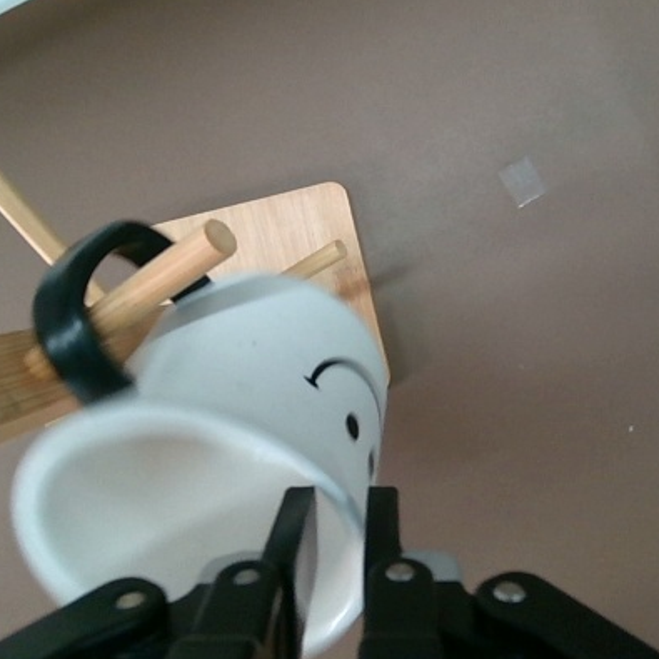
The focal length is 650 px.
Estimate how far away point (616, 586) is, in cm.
47.0
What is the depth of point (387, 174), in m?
0.471
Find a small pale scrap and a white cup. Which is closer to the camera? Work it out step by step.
Small pale scrap: at (519, 177), depth ≈ 46.5 cm
White cup: at (256, 397), depth ≈ 15.7 cm
Comparison: 15.7 < 46.5
Closer to the camera: white cup
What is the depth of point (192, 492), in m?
0.196
